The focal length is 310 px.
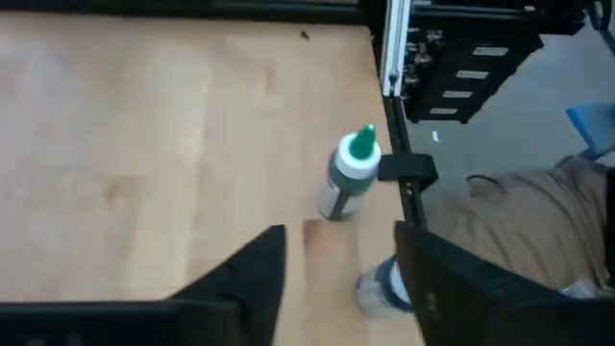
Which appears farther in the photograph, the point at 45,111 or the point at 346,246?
the point at 45,111

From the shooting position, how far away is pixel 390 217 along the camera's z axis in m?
0.271

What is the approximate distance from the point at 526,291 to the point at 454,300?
16 millimetres

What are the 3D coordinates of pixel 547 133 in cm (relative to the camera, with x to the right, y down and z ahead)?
(90.1, -16.5, 117.0)

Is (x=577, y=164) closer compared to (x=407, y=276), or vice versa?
(x=407, y=276)

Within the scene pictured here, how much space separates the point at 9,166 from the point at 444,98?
0.534m

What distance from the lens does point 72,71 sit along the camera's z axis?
314mm

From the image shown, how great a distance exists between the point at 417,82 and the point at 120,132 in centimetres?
40.5

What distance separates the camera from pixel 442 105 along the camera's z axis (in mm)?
504

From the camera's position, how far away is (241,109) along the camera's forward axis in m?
0.309

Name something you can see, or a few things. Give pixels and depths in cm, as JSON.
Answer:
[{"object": "green-capped bottle", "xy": [348, 175], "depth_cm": 19.2}]

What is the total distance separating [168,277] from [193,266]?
0.019m

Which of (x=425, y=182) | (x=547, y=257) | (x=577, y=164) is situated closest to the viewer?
(x=425, y=182)

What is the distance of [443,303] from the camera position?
0.246ft

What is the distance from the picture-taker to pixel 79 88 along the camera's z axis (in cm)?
30.6

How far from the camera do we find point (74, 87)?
0.306 meters

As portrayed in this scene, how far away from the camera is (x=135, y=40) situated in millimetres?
339

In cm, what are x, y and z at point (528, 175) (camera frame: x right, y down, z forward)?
(37.8, -0.2, 53.2)
